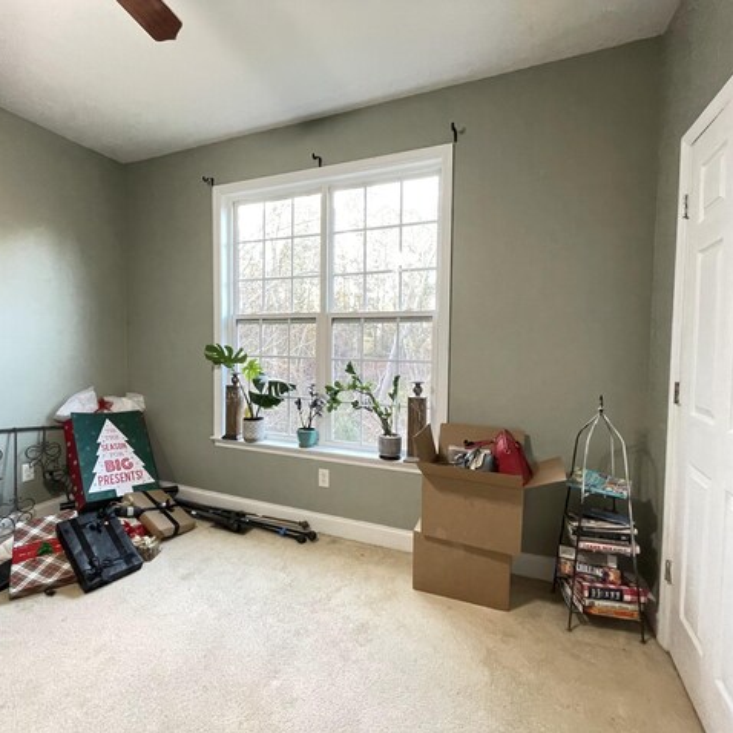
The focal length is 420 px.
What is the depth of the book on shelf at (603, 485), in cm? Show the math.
Edges: (570, 481), (629, 486)
Physical span ~ 25.9 cm
Span in pixels = sqrt((629 - 570)**2 + (486 - 481)**2) = 59 px
Depth = focal length * physical span / span in pixels = 420 * 25.9 / 59 = 184.4 cm
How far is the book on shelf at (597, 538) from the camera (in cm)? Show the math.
Edges: (563, 535), (638, 544)
Physical span ~ 33.0 cm
Span in pixels = sqrt((638 - 563)**2 + (544 - 535)**2) = 76 px
Depth = focal length * physical span / span in pixels = 420 * 33.0 / 76 = 182.4 cm
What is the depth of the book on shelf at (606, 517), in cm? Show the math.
Edges: (583, 513), (629, 523)
Physical span ~ 21.8 cm
Span in pixels = sqrt((629 - 583)**2 + (523 - 513)**2) = 47 px
Depth = focal length * physical span / span in pixels = 420 * 21.8 / 47 = 194.8 cm
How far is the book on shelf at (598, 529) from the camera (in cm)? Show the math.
Edges: (565, 527), (632, 532)
Physical span ~ 29.6 cm
Span in pixels = sqrt((632 - 565)**2 + (532 - 527)**2) = 67 px
Depth = focal length * physical span / span in pixels = 420 * 29.6 / 67 = 185.6 cm
